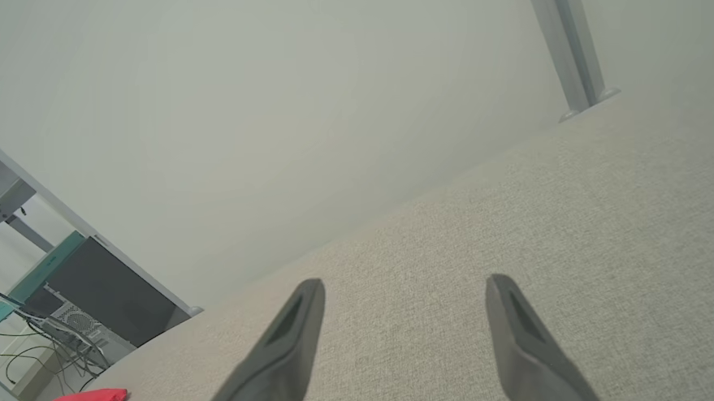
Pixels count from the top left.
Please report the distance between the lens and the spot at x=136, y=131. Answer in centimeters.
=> 77.3 centimetres
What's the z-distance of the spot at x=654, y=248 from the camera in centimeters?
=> 22.0 centimetres
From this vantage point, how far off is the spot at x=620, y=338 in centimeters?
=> 19.0 centimetres
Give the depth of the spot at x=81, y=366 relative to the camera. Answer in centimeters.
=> 134.3 centimetres
